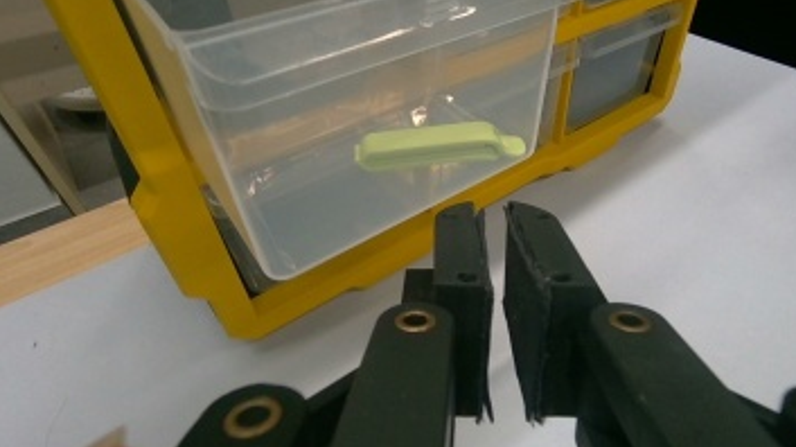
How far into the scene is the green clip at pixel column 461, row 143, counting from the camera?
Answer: 16.5cm
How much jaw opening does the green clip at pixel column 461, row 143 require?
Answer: 1.2cm
